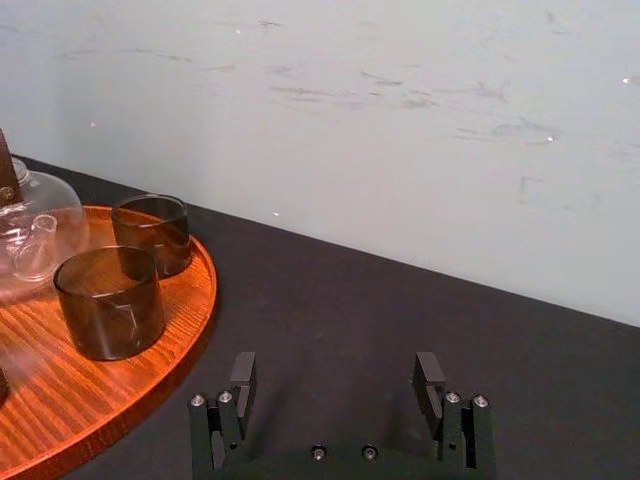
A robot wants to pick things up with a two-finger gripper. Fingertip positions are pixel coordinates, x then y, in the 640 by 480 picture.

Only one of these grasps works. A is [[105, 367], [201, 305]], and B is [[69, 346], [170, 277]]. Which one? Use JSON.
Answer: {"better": "B", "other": "misses"}

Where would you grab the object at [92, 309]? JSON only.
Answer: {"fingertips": [[45, 317], [173, 287]]}

